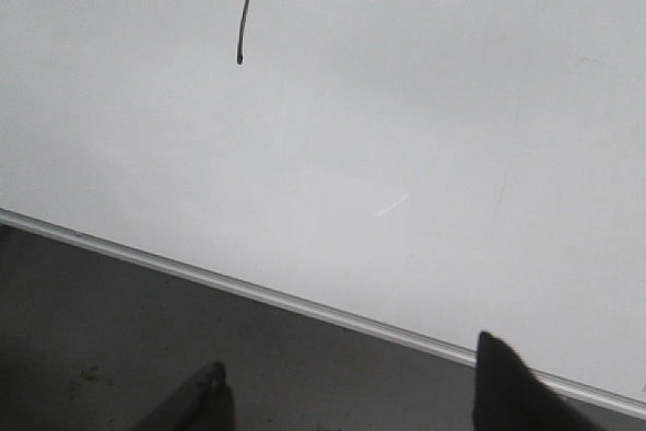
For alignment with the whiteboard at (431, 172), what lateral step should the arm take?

54 mm right

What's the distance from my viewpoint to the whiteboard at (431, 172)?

approximately 374 mm

